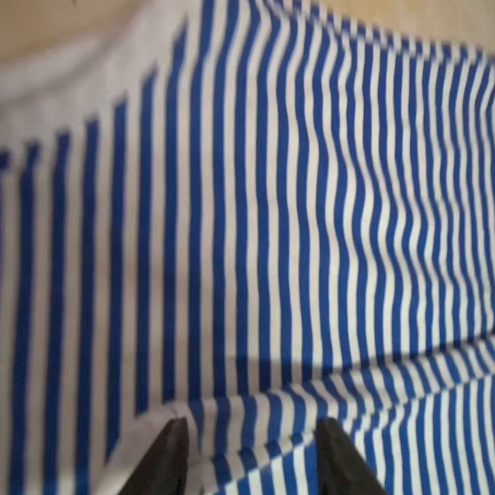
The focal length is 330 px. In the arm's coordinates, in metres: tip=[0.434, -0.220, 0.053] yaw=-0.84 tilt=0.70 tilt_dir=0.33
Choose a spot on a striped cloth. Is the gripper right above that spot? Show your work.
Striped cloth: pixel (294, 217)
Going straight down, the gripper lands at: (221, 406)
Gap right in the picture ≈ 0.032 m
Gap up in the picture ≈ 0.072 m
Picture right, in the arm's axes = (cos(yaw), sin(yaw)) = (cos(-0.84), sin(-0.84)) = (0.667, -0.745)
Picture up, in the arm's axes = (-sin(yaw), cos(yaw)) = (0.745, 0.667)
Move = gap right × picture right + gap up × picture up = 0.032 × (0.667, -0.745) + 0.072 × (0.745, 0.667) = (0.075, 0.024) m
Target = tip + move = (0.434, -0.220) + (0.075, 0.024) = (0.509, -0.196) m
Distance to move = √(0.075² + 0.024²) = 0.079 m
Lined up (within 0.02 m)? 0.079 ≥ 0.02, so no
